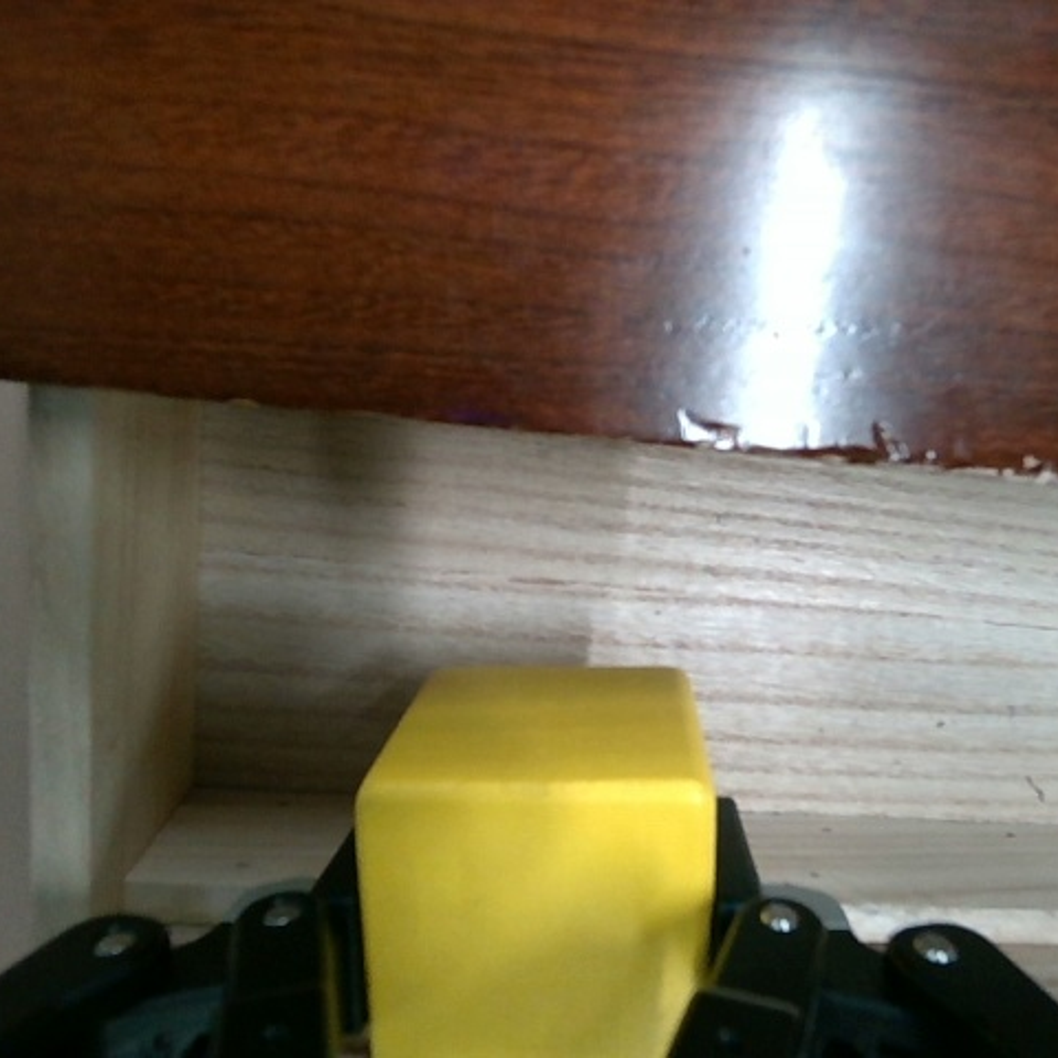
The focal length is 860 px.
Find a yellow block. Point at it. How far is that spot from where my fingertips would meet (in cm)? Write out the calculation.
Where the fingertips would meet: at (559, 843), depth ≈ 16.4 cm
Yellow block: at (534, 805), depth ≈ 11.7 cm
Forward = object depth − fingertip depth = 11.7 − 16.4 = -4.7 cm
Right of the fingertips ≈ 0.0 cm
Down from the fingertips ≈ -2.2 cm
Distance = √(forward² + right² + down²) = √((-4.7)² + 0.0² + (-2.2)²) = 5.2 cm
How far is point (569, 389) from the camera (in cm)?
10.6
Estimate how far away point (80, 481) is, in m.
0.134
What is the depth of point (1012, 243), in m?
0.112
